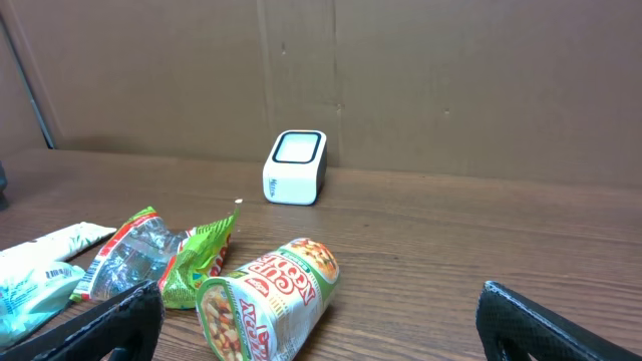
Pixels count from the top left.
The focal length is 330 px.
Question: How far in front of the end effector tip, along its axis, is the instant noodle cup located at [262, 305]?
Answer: Counting only the direction the gripper points, the instant noodle cup located at [262, 305] is ahead of the jaw tips by 100 mm.

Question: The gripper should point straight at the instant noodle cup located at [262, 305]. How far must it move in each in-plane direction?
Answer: For the TCP to aim directly at the instant noodle cup located at [262, 305], the required in-plane correction is 40 mm to the left and 106 mm down.

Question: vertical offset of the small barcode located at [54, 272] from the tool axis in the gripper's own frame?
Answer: The up/down move of the end effector in its own frame that lines it up with the small barcode located at [54, 272] is 163 mm down.

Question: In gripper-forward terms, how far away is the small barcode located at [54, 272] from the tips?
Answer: Depth-wise, along the approach, the small barcode located at [54, 272] lies in front of the fingers by 199 mm.

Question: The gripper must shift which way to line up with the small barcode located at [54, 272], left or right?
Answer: The lateral correction needed for the small barcode located at [54, 272] is to the left.

